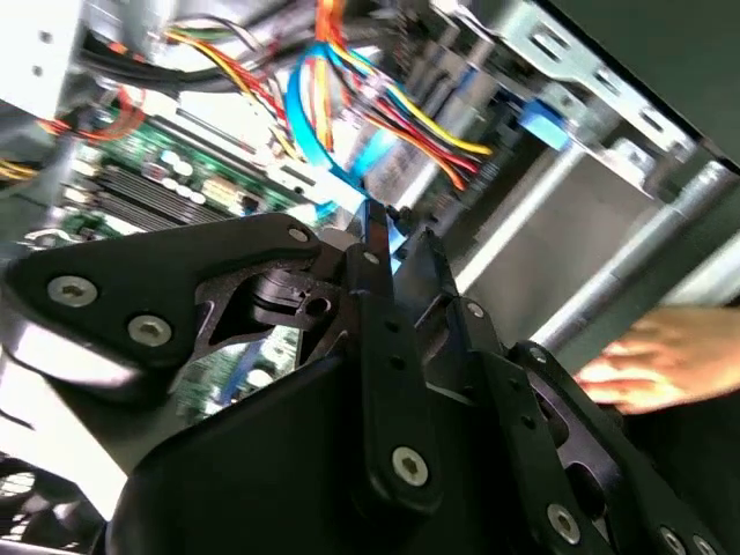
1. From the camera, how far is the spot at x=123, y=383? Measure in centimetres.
6.4
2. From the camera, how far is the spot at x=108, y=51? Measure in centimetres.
20.6
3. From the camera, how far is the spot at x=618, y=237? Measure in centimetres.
20.3
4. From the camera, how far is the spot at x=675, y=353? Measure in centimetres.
39.3
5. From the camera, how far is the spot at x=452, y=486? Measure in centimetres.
7.3
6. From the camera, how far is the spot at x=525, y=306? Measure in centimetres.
24.5
